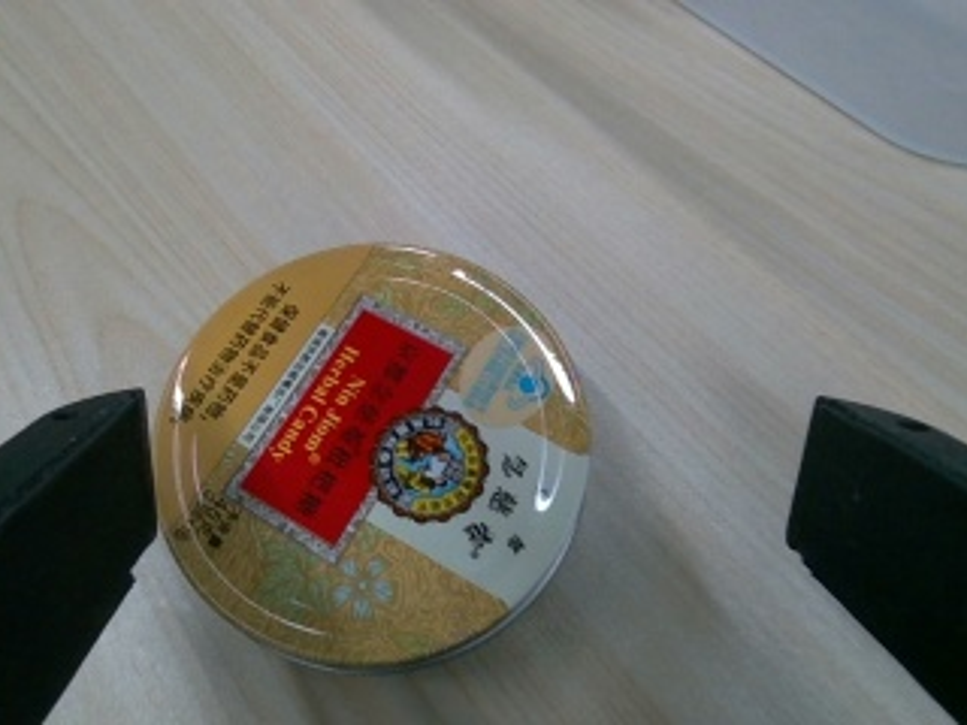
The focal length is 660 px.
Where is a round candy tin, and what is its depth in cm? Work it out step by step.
Location: (370, 424)
Endpoints: (371, 246), (371, 669)
Size in pixels = 669 - 246 = 423 px
Actual size ≈ 6.9 cm
Distance from the camera = focal length × actual size / size in pixels = 660 × 6.9 / 423 = 10.8 cm
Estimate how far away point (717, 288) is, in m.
0.138
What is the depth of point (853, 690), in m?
0.106
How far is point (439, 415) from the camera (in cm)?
10.5
